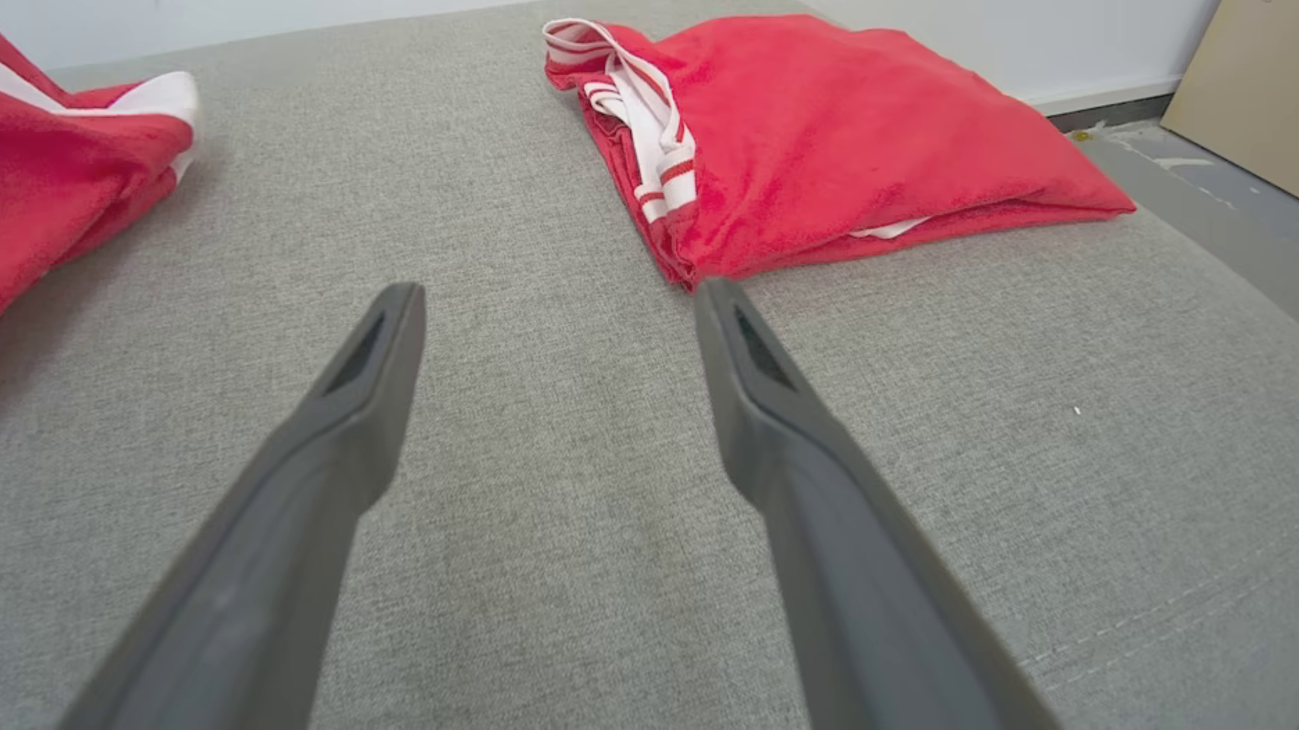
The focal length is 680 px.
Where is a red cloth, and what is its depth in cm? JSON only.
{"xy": [795, 131], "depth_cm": 25.5}
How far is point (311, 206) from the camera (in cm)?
26.9
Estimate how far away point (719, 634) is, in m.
0.17
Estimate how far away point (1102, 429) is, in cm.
20.4
